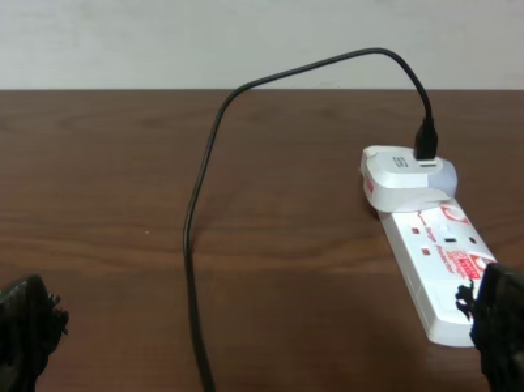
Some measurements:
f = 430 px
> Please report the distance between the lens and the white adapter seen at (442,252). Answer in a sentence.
The depth is 298 millimeters.
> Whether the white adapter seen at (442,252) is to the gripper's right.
yes
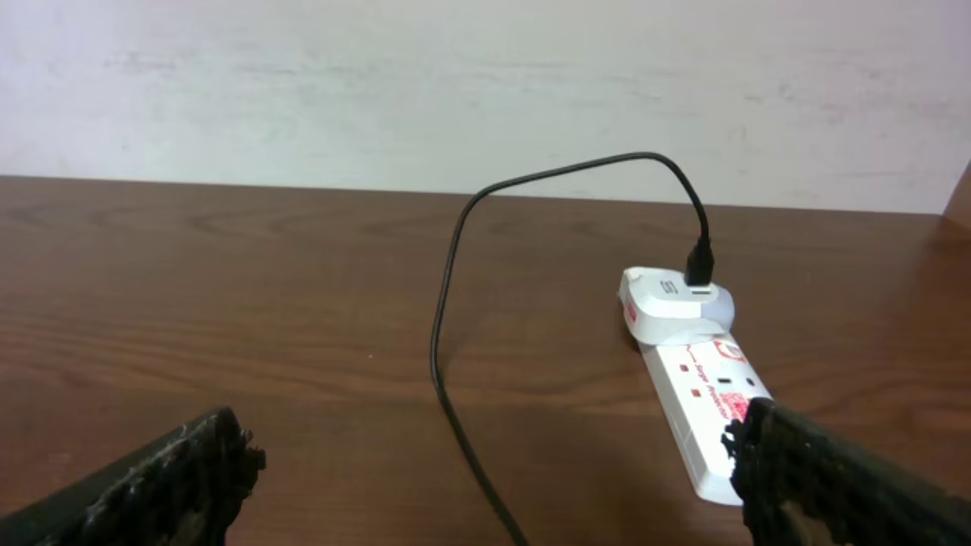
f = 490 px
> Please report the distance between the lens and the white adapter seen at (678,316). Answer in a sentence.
The depth is 326 millimeters.
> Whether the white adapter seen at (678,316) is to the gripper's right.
yes
